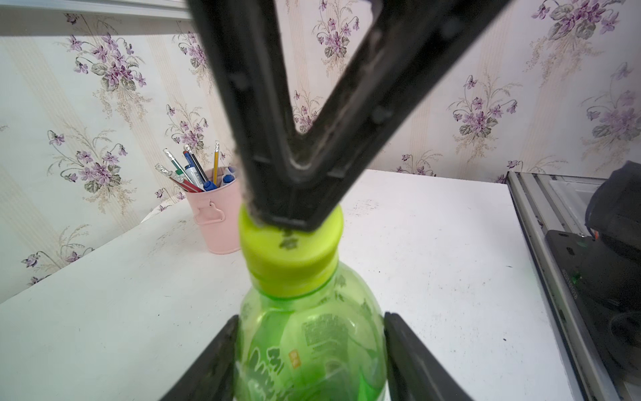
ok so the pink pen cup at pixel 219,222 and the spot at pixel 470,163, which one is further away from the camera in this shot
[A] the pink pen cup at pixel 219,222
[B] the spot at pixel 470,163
B

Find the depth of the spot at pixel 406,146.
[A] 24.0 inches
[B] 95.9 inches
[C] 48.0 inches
A

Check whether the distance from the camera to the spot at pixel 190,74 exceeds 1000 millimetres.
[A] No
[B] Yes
A

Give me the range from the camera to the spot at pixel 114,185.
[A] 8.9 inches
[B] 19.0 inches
B

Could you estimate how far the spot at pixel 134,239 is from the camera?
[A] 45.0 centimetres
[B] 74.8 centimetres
A

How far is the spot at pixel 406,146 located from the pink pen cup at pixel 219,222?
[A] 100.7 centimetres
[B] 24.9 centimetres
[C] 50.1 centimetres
C

